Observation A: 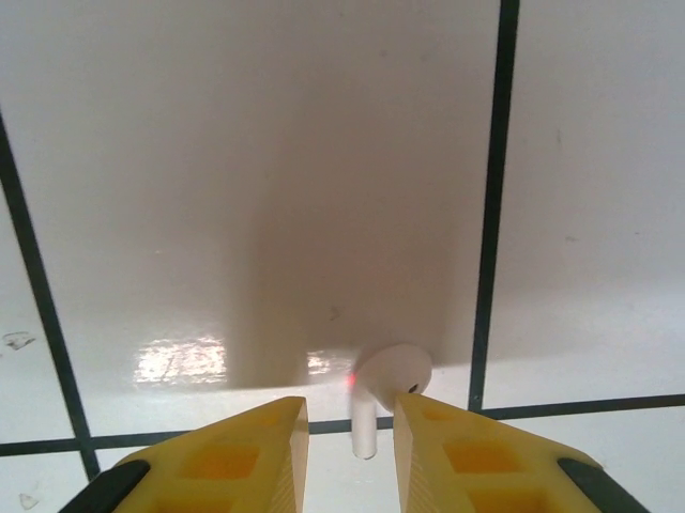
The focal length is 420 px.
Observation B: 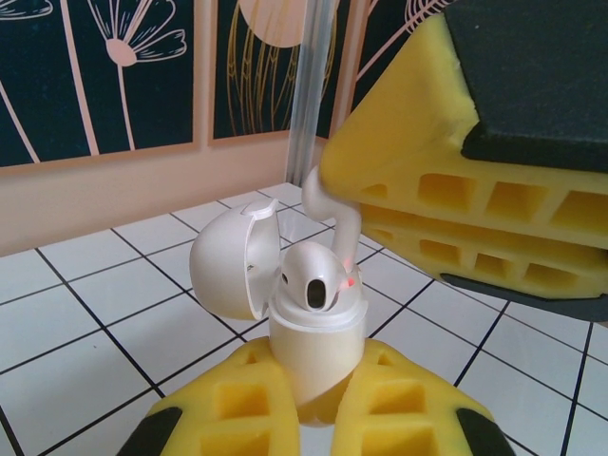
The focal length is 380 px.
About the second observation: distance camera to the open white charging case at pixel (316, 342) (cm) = 7.1
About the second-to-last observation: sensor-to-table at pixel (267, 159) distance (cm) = 8.6
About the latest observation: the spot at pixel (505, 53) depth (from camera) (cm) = 6.3
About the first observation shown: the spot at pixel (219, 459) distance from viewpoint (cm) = 7.1
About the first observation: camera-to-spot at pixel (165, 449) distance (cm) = 6.7
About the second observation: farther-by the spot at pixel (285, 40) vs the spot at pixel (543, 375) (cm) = 29.6
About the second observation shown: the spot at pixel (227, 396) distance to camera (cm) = 6.9
